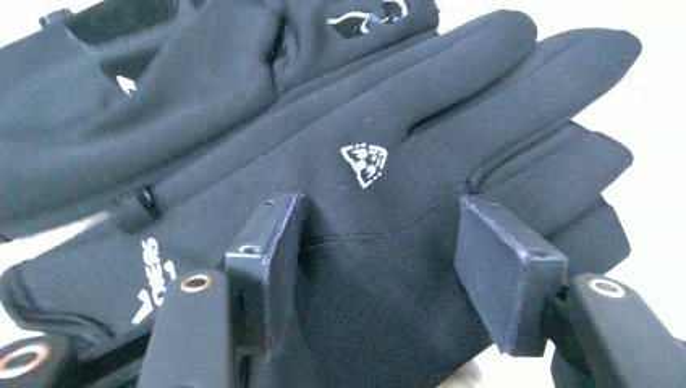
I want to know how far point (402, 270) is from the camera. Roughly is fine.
9 centimeters
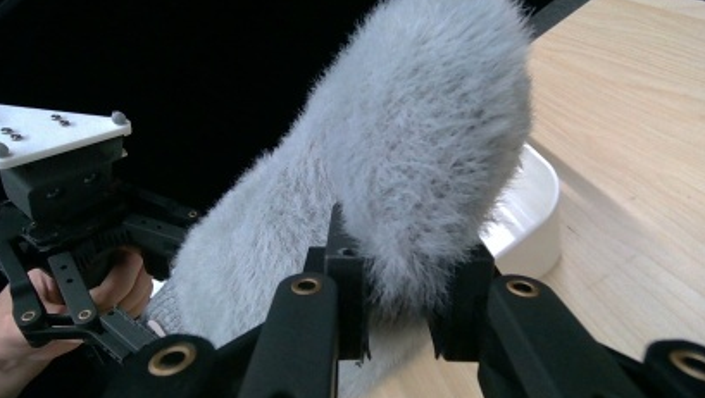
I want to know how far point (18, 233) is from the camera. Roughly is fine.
20 centimeters
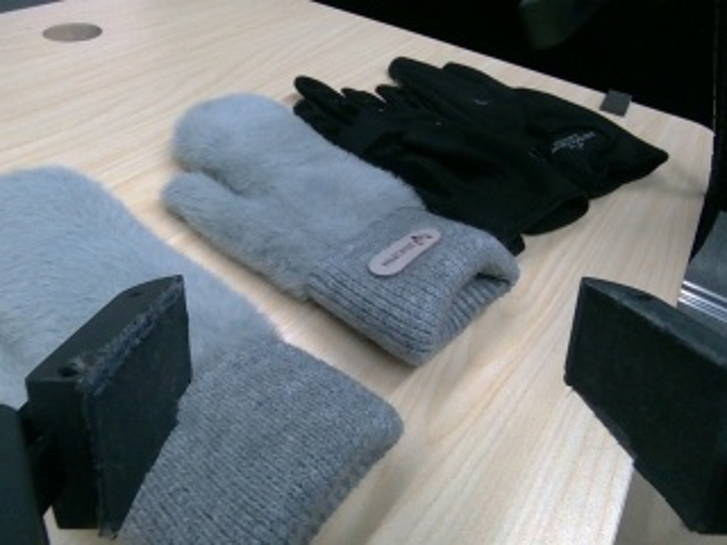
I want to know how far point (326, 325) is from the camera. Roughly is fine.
22 centimeters
